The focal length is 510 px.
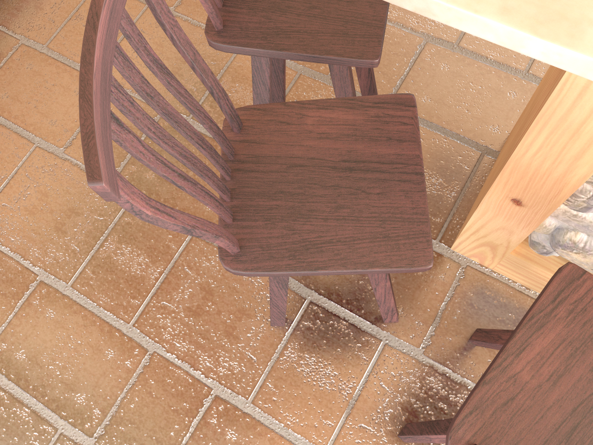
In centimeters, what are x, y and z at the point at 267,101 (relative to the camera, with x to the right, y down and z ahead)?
(-8, -36, 152)

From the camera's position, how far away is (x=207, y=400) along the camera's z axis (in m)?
1.76

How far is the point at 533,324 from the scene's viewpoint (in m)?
0.93

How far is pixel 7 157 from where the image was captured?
217cm

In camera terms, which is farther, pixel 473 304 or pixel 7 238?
pixel 7 238

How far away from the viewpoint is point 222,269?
1.91m

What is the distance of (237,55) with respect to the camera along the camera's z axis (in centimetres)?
223

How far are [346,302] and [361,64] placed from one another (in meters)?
0.92

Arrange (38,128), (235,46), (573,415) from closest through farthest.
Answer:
(573,415), (235,46), (38,128)

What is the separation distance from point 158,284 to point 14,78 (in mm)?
1220

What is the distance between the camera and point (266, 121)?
1122mm

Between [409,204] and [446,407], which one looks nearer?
[409,204]

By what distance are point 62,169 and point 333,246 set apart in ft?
5.07

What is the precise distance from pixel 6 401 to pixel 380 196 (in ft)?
5.21

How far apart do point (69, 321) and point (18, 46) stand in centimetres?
134

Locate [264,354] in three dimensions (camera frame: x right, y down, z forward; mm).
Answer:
(-110, 462, 1792)

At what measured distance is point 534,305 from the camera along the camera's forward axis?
94 cm

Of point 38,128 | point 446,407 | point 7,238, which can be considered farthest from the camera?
point 38,128

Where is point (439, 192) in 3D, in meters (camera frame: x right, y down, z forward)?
(0.54, -0.11, 1.93)

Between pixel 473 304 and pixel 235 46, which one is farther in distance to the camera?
pixel 473 304

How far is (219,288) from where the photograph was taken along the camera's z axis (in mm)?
1889

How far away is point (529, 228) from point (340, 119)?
0.67m

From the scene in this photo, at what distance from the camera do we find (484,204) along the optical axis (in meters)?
1.44
